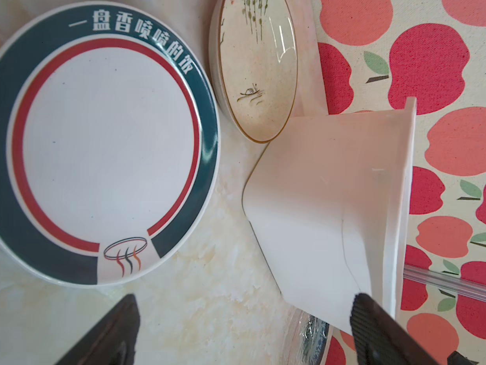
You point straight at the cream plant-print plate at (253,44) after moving 1 cm right and 6 cm up.
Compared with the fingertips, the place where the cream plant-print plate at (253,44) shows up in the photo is higher.
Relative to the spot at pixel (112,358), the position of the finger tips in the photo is higher.
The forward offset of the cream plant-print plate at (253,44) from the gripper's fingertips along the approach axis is 28 cm.
